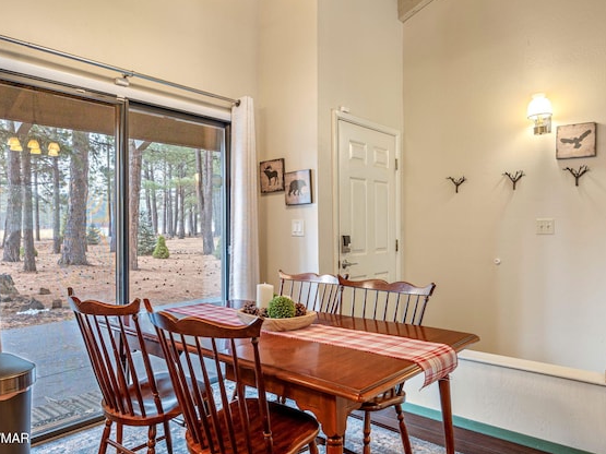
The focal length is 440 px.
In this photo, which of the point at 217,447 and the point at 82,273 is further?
the point at 82,273

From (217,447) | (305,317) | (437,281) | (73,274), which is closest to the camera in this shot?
(217,447)

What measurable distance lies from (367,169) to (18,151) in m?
2.44

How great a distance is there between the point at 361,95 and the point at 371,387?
2.79 meters

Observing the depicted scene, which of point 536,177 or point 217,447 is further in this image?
point 536,177

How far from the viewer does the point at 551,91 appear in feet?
10.6

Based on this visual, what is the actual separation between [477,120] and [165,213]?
8.44 ft

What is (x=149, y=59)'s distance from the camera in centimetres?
280

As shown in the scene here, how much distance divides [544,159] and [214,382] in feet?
9.54

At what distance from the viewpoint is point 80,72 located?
2457mm

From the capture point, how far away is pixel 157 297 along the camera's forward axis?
9.62ft

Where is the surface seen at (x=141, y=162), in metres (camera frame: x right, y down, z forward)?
(-1.07, -0.43, 2.84)

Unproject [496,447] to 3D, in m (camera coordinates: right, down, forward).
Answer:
(0.98, 1.12, 2.24)

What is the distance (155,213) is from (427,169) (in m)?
2.36

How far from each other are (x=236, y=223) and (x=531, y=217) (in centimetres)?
222

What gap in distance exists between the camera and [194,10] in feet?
10.1

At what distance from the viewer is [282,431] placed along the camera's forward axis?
59.8 inches

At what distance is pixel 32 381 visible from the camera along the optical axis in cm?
185

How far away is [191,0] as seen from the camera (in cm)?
305

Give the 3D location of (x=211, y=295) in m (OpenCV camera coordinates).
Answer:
(-0.70, 0.52, 3.29)

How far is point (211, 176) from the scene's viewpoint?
327 cm

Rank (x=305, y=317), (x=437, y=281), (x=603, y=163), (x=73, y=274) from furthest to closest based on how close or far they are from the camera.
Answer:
(x=437, y=281)
(x=603, y=163)
(x=73, y=274)
(x=305, y=317)

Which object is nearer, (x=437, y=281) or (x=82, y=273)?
(x=82, y=273)
